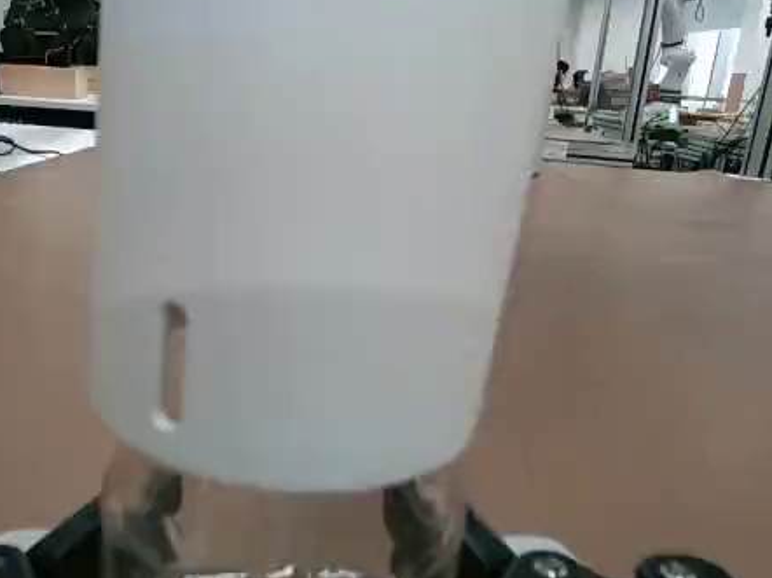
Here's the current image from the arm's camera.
gripper-frame offset to the white lid at column 318, row 149, in centimetres? No need to be exact. Just the number. Positive means right and down and forward.
[1, -7, -7]
